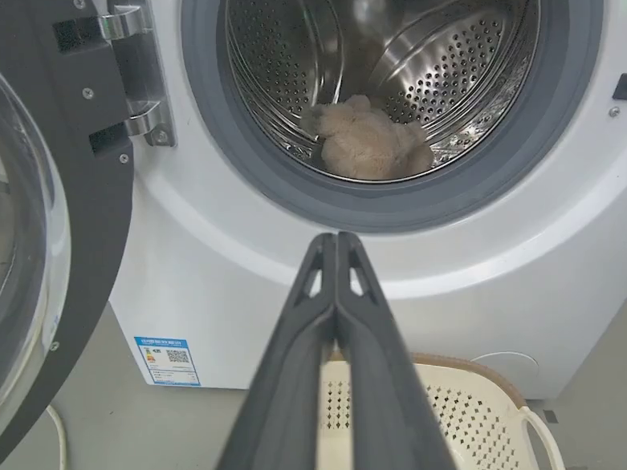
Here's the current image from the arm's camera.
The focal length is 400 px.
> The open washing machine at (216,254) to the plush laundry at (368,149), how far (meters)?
About 0.244 m apart.
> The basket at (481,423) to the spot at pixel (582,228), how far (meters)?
About 0.282 m apart.
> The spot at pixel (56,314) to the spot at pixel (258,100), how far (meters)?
About 0.303 m apart.
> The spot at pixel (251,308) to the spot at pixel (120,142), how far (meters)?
About 0.241 m apart.
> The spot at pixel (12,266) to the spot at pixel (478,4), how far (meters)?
About 0.688 m apart.
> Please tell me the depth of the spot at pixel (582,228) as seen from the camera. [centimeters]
Roughly 36.6 cm from the viewpoint.
